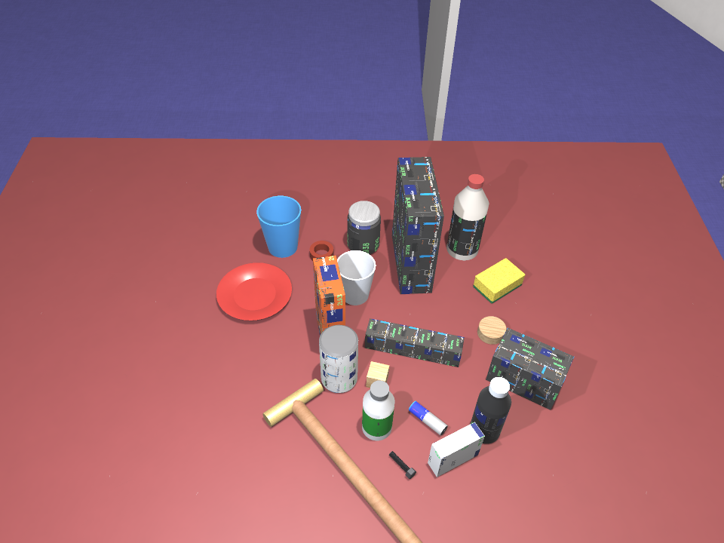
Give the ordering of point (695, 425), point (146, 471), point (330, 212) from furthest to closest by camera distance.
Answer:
point (330, 212), point (695, 425), point (146, 471)

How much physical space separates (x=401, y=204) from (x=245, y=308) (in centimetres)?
36.7

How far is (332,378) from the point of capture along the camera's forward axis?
1098 mm

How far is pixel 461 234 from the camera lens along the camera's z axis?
4.258ft

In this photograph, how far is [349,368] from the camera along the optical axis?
108.0 centimetres

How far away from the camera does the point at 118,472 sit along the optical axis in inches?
40.54

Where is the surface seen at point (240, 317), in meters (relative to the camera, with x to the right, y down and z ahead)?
(-0.234, 0.089, 1.223)

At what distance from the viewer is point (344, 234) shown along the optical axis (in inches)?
54.99

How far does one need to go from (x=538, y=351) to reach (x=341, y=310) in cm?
35.1

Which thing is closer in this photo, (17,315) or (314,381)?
(314,381)

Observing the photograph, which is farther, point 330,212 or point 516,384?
point 330,212

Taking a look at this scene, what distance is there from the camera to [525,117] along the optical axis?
9.844 feet

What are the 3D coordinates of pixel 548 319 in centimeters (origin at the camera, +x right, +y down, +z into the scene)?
(36.8, 9.4, 125.2)

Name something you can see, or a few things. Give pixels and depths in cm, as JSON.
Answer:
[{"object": "box", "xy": [414, 342], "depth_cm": 115.3}]

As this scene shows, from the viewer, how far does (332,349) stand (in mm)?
1049

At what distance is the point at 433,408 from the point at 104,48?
118.94 inches

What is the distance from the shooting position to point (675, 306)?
1.279m

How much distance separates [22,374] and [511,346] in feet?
2.879
